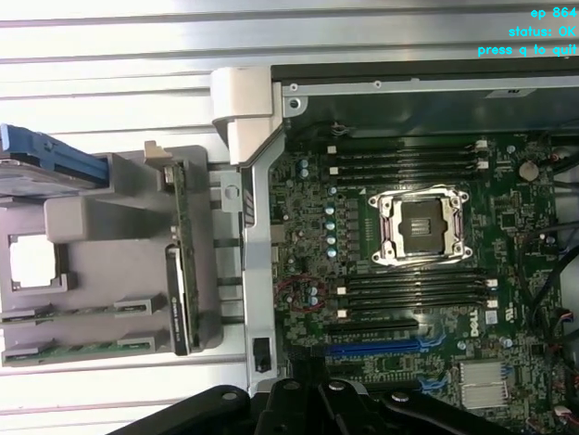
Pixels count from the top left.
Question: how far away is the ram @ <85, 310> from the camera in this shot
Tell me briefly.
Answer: That's 35.6 cm.

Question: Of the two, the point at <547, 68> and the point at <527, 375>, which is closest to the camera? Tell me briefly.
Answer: Going with the point at <547, 68>.

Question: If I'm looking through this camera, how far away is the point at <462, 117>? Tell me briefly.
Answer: The depth is 29.9 cm.

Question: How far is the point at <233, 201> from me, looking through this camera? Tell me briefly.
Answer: Around 22.7 cm.

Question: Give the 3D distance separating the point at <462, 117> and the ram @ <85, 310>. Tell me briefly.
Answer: About 38.9 cm apart.

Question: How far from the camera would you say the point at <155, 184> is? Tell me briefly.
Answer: About 36.8 cm from the camera.

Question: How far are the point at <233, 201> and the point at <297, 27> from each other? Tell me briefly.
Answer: About 26.1 cm.

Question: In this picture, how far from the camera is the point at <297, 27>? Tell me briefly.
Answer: 39.4 cm from the camera.

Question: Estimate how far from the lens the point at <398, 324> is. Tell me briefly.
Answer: Close to 35.9 cm.

